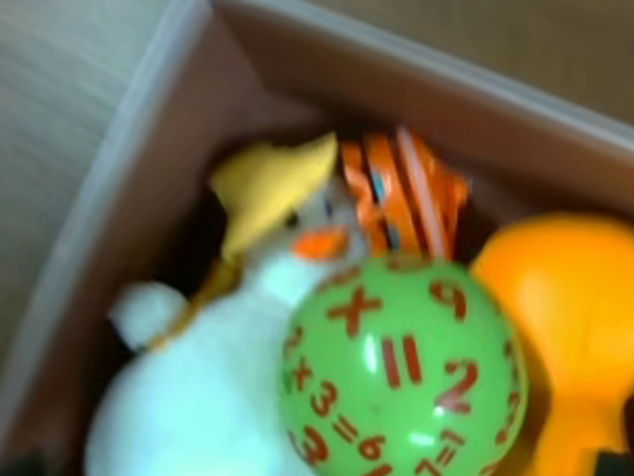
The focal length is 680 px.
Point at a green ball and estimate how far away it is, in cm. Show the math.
Location: (402, 366)
Edge pixels: (300, 453), (502, 314)
Size in the image = √((502 - 300)² + (453 - 314)²) = 245 px
Physical size ≈ 6.4 cm
Distance = focal length × physical size / size in the image = 680 × 6.4 / 245 = 17.8 cm
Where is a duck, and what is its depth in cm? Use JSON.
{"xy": [568, 267], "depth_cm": 20.0}
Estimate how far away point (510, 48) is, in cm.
26.4
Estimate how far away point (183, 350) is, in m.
0.195
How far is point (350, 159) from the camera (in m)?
0.227
